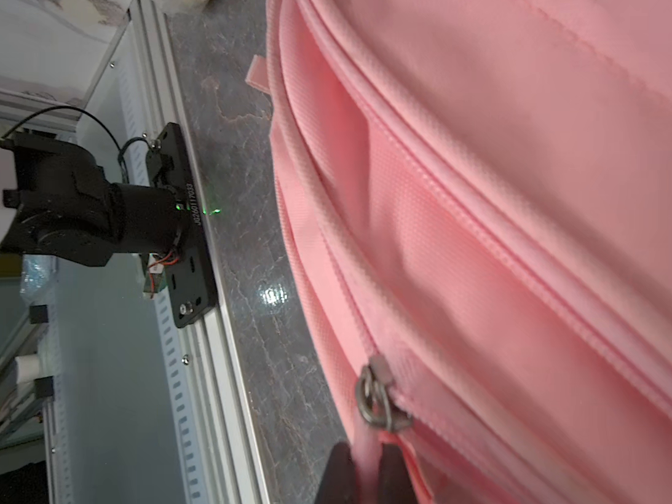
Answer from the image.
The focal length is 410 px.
Of the spot at pixel (39,230) and the spot at pixel (298,115), the camera is farther from the spot at pixel (39,230).
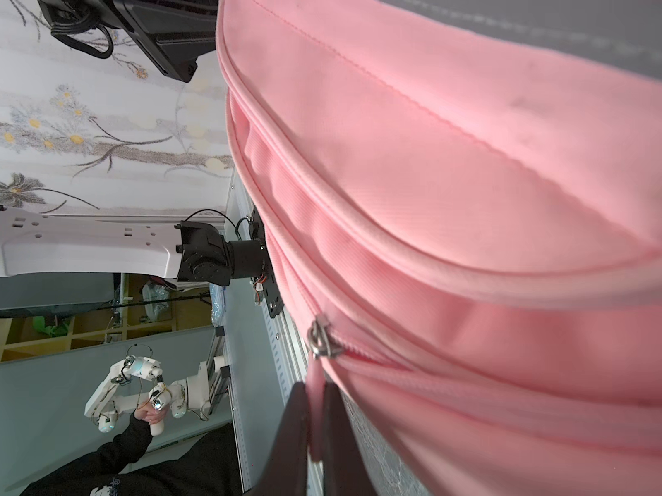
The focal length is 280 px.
Of the spot at pixel (165,50) and the spot at pixel (117,160), the camera is farther from the spot at pixel (117,160).
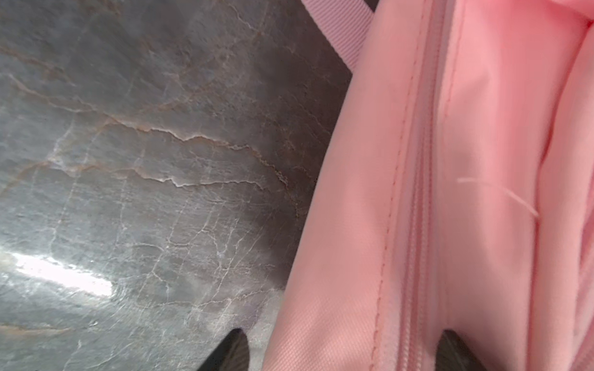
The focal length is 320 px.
Of the spot at pixel (145,90) and the spot at pixel (396,283), the camera is farther from the spot at pixel (145,90).
